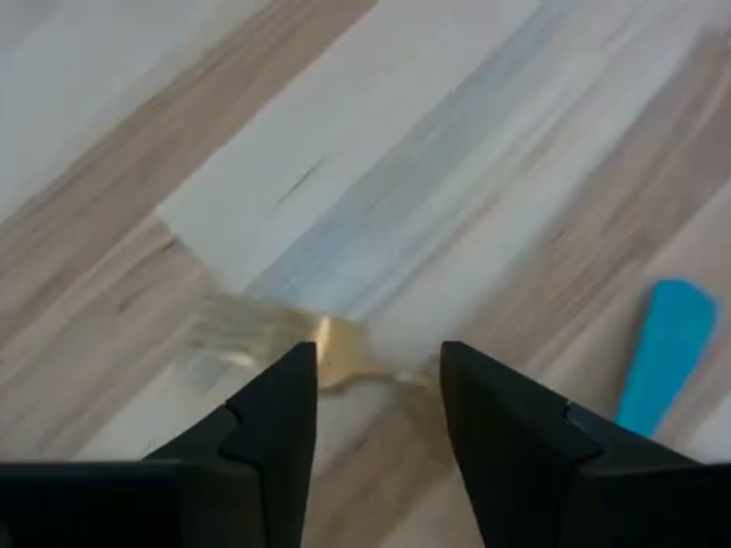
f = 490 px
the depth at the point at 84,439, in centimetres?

Looking through the camera, the point at 84,439 is about 15.3 cm away.

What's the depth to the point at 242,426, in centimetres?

The point at 242,426 sits 6.6 cm from the camera.

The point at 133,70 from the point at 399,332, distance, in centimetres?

The point at 133,70 and the point at 399,332 sit about 13.6 cm from each other.

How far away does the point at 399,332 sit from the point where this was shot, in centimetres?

From where the picture was taken, the point at 399,332 is about 16.1 cm away.

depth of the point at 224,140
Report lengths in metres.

The distance between the lens and the point at 224,140 is 0.172 m.

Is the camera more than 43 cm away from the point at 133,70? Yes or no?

no

